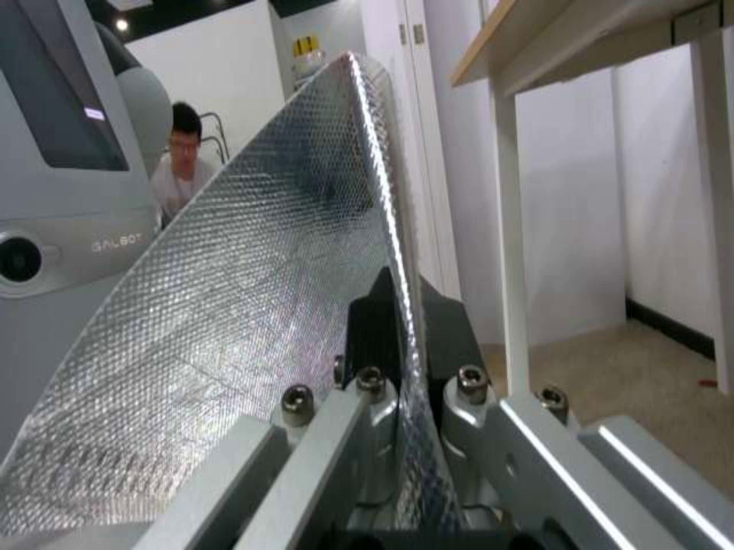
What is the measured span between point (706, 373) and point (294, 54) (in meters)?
4.19

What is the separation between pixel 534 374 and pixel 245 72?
9.551 ft

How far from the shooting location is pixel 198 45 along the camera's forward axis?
10.129 ft

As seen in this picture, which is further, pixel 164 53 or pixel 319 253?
pixel 164 53

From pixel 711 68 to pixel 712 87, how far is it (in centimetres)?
3.1

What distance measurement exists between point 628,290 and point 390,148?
1536 mm

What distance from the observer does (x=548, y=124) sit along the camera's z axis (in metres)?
1.22

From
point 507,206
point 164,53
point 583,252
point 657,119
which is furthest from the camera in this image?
point 164,53

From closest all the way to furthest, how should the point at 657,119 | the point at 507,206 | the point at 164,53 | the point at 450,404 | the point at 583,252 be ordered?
the point at 450,404 → the point at 507,206 → the point at 657,119 → the point at 583,252 → the point at 164,53

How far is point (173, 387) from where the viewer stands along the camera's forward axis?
167 mm

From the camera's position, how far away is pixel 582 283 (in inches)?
51.80

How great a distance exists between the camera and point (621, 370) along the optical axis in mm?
1104

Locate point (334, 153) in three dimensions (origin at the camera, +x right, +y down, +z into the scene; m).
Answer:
(-0.015, -0.040, 0.160)

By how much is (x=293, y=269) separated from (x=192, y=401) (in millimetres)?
65

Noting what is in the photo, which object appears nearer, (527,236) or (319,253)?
(319,253)

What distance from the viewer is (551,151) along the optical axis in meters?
1.24

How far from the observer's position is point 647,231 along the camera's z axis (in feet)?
3.95

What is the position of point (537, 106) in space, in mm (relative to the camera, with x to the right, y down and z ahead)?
(557, -419, 1212)

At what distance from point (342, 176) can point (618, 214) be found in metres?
1.42

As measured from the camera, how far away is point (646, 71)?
3.564 feet

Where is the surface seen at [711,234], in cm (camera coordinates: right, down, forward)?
(80.1, -7.2, 85.8)

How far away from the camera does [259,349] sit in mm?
180

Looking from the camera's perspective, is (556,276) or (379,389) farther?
(556,276)
